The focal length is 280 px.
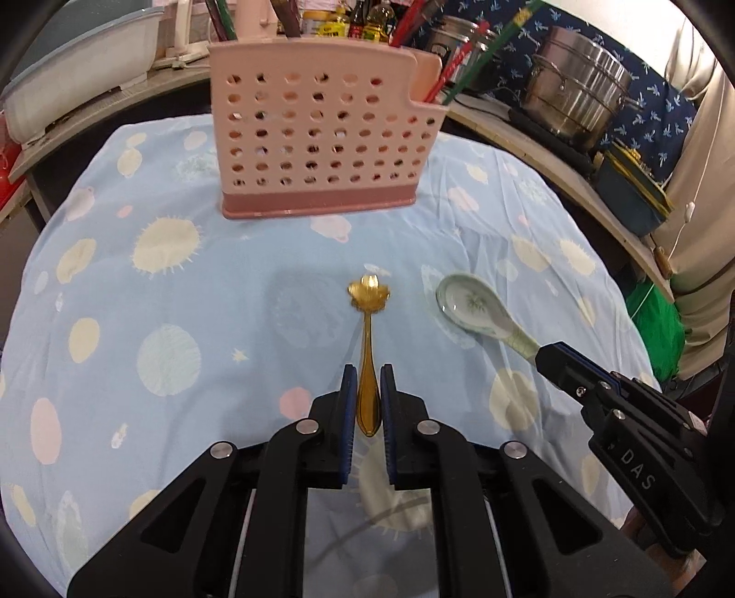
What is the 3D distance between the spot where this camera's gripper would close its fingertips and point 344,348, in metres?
0.04

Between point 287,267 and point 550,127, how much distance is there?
755 mm

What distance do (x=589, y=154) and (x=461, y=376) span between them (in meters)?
0.81

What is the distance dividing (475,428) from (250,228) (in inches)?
8.61

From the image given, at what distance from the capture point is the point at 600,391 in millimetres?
94

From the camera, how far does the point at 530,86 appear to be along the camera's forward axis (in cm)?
50.2

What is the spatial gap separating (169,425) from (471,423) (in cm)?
17.9

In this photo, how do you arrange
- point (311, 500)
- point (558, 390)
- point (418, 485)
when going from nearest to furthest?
point (418, 485) → point (311, 500) → point (558, 390)

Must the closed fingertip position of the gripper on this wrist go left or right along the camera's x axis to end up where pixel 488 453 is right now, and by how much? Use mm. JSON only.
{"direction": "right", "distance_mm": 36}

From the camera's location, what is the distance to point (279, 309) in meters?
0.17

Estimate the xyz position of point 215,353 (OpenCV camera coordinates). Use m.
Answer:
(-0.091, 0.033, 0.148)

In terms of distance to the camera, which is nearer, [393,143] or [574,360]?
[574,360]

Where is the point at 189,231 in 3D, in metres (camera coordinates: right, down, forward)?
(-0.145, -0.055, 0.193)

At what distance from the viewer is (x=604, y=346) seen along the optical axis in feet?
0.70

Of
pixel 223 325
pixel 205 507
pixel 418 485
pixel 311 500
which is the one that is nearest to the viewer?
pixel 205 507

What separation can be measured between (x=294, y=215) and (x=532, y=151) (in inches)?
21.71

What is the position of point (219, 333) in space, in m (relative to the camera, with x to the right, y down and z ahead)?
(-0.091, 0.021, 0.156)

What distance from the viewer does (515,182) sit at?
34.9 centimetres

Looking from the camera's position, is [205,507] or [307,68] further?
[307,68]

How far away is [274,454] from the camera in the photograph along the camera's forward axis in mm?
64

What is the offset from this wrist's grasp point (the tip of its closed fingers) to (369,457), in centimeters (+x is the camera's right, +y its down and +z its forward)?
(0.1, 4.9, 0.4)

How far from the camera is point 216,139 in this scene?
15.8 centimetres

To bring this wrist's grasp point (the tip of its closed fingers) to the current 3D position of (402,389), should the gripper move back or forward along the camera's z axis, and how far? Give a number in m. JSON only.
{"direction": "forward", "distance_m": 0.031}

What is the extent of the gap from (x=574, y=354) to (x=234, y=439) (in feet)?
0.63

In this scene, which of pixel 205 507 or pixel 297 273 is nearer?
pixel 205 507

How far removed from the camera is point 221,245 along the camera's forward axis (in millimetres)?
192

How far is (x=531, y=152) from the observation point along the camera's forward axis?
1.534 ft
